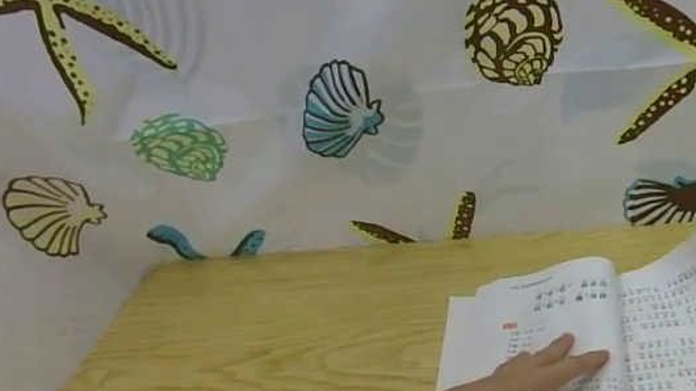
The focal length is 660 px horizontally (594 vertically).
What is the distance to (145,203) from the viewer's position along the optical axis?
73.1cm

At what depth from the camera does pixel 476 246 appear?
0.678 metres

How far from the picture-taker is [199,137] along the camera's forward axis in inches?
26.40

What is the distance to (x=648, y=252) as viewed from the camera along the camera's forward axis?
1.954 ft

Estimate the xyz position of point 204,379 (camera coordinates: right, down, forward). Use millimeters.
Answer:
(-123, 181, 612)

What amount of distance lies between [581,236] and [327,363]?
0.932ft

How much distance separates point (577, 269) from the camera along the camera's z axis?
544mm

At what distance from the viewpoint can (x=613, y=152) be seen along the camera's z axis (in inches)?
23.06

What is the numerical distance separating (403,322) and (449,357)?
0.073m

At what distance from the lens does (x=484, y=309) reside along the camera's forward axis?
22.65 inches

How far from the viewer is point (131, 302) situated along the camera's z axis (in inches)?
29.54

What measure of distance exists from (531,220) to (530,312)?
139mm

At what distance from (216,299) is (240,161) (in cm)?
16.1

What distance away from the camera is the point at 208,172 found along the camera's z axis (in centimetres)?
71.2

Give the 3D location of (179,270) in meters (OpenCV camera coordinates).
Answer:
(-0.181, 0.093, 0.786)

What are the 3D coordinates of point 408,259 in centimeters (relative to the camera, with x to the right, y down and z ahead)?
(6.3, 7.5, 69.2)
